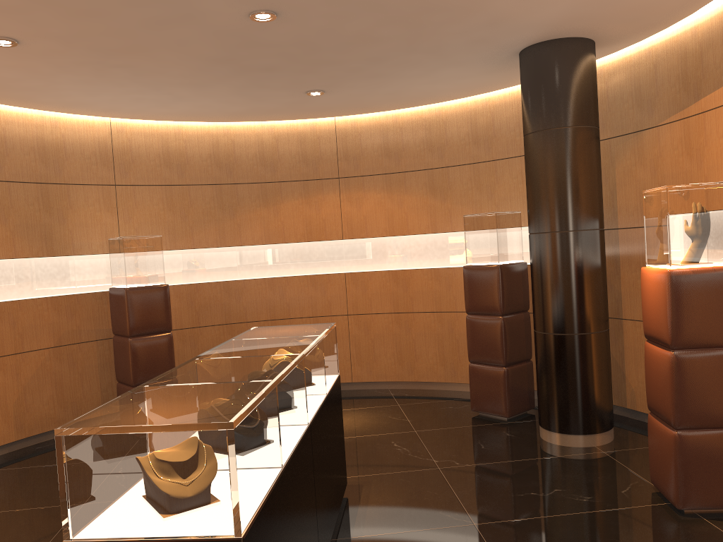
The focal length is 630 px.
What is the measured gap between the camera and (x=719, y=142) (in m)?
4.56

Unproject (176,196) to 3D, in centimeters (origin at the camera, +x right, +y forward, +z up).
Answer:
(-213, 723, 86)

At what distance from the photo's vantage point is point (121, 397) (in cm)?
245

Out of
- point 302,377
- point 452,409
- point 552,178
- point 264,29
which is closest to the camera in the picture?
point 302,377

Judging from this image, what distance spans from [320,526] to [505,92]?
498cm

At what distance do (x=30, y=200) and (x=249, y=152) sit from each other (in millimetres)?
2438

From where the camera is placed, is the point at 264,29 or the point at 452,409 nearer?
the point at 264,29

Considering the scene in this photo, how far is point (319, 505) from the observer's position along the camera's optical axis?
336cm

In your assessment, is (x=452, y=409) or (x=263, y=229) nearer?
(x=452, y=409)

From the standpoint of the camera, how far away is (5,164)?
237 inches

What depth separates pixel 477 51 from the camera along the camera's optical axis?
5195mm

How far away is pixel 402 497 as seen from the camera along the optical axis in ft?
14.2

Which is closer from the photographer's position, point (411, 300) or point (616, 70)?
point (616, 70)

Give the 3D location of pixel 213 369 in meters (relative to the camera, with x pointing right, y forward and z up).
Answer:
(-0.69, 2.93, -0.46)

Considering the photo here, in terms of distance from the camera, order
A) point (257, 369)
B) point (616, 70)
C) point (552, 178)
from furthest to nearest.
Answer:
point (616, 70)
point (552, 178)
point (257, 369)

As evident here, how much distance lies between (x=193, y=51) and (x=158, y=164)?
2.64 metres

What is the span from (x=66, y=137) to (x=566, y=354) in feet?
17.6

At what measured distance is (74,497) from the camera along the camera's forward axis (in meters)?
2.05

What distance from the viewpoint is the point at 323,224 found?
7.60m

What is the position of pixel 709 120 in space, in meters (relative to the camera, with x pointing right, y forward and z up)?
(2.59, 4.66, 1.12)

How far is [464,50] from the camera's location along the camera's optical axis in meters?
5.15

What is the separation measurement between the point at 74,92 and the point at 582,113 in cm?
442

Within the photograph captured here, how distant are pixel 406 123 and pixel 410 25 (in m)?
2.85
